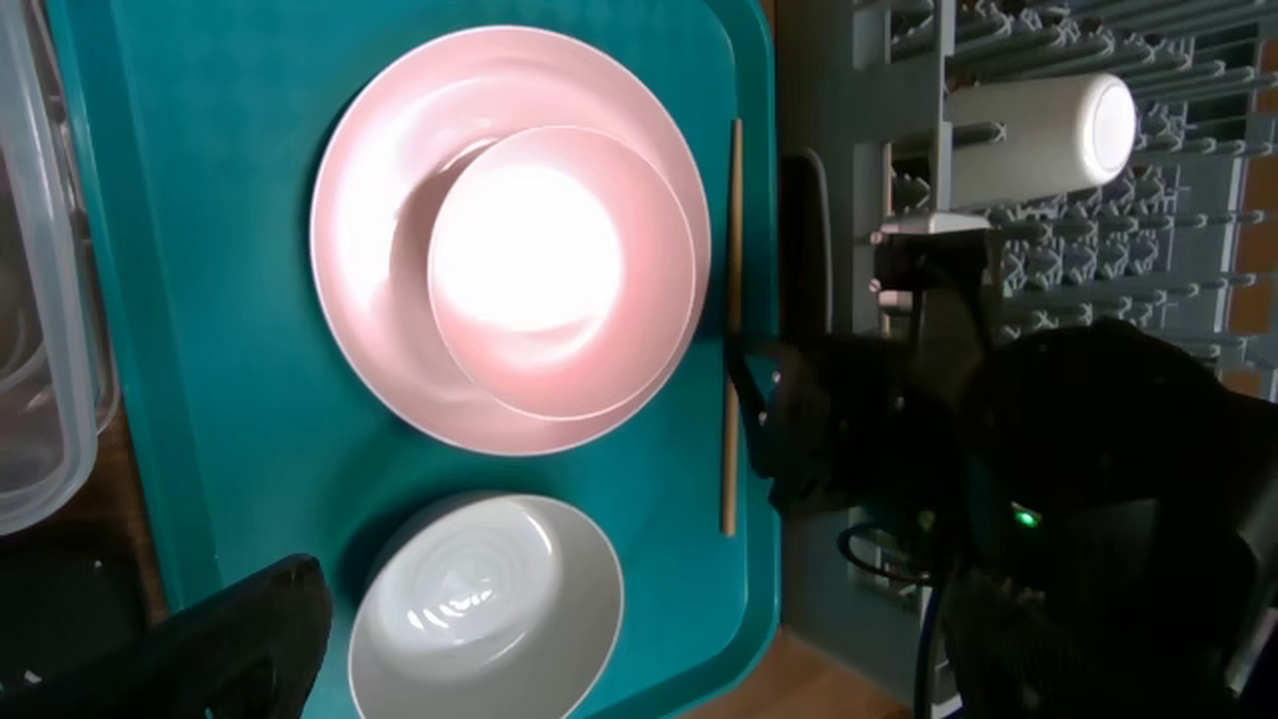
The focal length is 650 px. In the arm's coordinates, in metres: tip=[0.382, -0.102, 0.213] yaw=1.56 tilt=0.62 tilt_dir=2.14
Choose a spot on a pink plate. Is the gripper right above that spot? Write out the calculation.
Pink plate: at (494, 80)
Where the gripper would land: (388, 386)
Gap right in the image ≈ 0.050 m
Gap up in the image ≈ 0.129 m
Image right, in the arm's axes = (cos(yaw), sin(yaw)) = (cos(1.56), sin(1.56)) = (0.011, 1.000)
Image up, in the arm's axes = (-sin(yaw), cos(yaw)) = (-1.000, 0.011)
Move = gap right × image right + gap up × image up = 0.050 × (0.011, 1.000) + 0.129 × (-1.000, 0.011) = (-0.128, 0.051) m
Target = tip + move = (0.382, -0.102) + (-0.128, 0.051) = (0.254, -0.051) m
Length of the move = √((-0.128)² + 0.051²) = 0.138 m
Lined up (within 0.02 m)? 0.138 ≥ 0.02, so no
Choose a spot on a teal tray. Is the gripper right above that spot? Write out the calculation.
Teal tray: at (214, 82)
Where the gripper would land: (388, 386)
Gap right in the image ≈ -0.054 m
Gap up in the image ≈ 0.115 m
Image right, in the arm's axes = (cos(yaw), sin(yaw)) = (cos(1.56), sin(1.56)) = (0.011, 1.000)
Image up, in the arm's axes = (-sin(yaw), cos(yaw)) = (-1.000, 0.011)
Move = gap right × image right + gap up × image up = -0.054 × (0.011, 1.000) + 0.115 × (-1.000, 0.011) = (-0.116, -0.053) m
Target = tip + move = (0.382, -0.102) + (-0.116, -0.053) = (0.266, -0.155) m
Length of the move = √((-0.116)² + (-0.053)²) = 0.128 m
Lined up (within 0.02 m)? 0.128 ≥ 0.02, so no
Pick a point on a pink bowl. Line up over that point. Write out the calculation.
Pink bowl: at (562, 262)
Where the gripper would land: (388, 386)
Gap right in the image ≈ 0.082 m
Gap up in the image ≈ 0.051 m
Image right, in the arm's axes = (cos(yaw), sin(yaw)) = (cos(1.56), sin(1.56)) = (0.011, 1.000)
Image up, in the arm's axes = (-sin(yaw), cos(yaw)) = (-1.000, 0.011)
Move = gap right × image right + gap up × image up = 0.082 × (0.011, 1.000) + 0.051 × (-1.000, 0.011) = (-0.050, 0.083) m
Target = tip + move = (0.382, -0.102) + (-0.050, 0.083) = (0.332, -0.019) m
Length of the move = √((-0.050)² + 0.083²) = 0.097 m
Lined up before moving (within 0.02 m)? 0.097 ≥ 0.02, so no
